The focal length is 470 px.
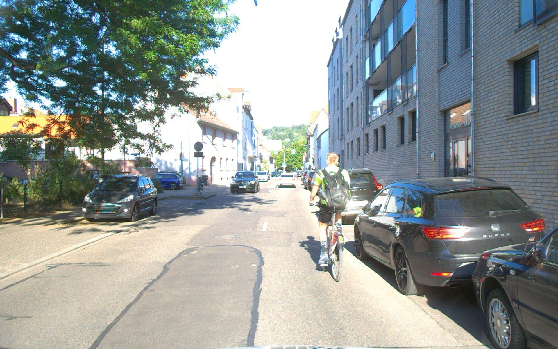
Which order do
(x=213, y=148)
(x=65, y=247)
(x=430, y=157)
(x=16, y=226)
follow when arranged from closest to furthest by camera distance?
(x=65, y=247), (x=16, y=226), (x=430, y=157), (x=213, y=148)

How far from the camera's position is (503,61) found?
11063 mm

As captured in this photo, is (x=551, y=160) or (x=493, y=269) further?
(x=551, y=160)

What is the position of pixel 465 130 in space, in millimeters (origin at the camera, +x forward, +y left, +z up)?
(14179, -5482, 1182)

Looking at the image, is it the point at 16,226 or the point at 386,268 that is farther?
the point at 16,226

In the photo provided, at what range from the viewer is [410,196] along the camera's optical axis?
6.55 m

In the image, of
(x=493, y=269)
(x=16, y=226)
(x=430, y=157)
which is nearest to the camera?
(x=493, y=269)

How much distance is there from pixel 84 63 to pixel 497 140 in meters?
14.2

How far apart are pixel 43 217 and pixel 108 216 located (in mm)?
2466

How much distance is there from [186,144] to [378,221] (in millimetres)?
45696

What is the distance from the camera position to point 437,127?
52.6 feet

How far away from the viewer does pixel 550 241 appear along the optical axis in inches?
138

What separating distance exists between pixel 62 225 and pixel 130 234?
269 centimetres

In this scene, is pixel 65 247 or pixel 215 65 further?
pixel 215 65

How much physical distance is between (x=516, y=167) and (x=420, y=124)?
773cm

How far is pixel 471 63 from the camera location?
43.4ft

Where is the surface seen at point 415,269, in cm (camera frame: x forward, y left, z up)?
(591, -166, -118)

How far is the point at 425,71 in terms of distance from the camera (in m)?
17.3

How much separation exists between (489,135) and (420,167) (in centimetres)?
630

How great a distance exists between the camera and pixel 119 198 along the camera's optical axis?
1534cm

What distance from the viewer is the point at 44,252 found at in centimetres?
970

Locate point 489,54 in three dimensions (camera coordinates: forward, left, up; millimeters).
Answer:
(11854, -5197, 2822)

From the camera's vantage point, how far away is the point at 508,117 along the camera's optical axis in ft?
35.1
